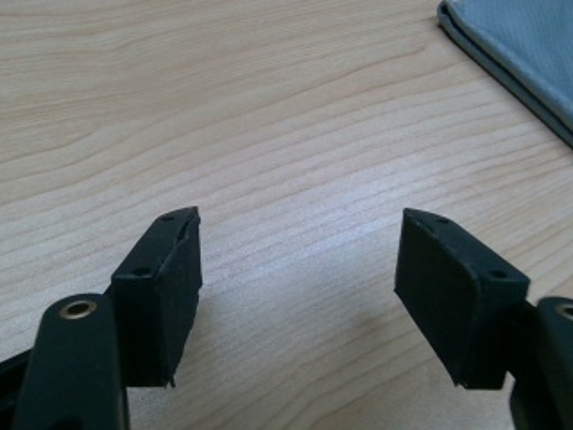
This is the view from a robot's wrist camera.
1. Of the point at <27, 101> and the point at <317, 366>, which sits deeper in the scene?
My answer is the point at <27, 101>.
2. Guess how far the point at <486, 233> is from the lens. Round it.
0.14m.
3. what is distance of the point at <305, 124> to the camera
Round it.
About 0.15m from the camera.
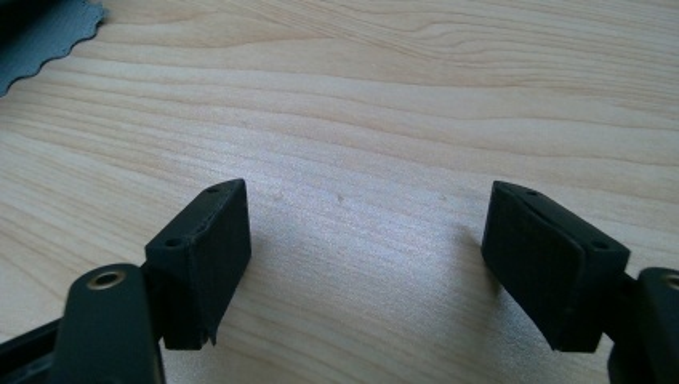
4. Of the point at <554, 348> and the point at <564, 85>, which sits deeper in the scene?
My answer is the point at <564, 85>.
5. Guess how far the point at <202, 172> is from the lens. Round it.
0.12m.
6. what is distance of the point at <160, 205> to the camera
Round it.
About 0.11m from the camera.
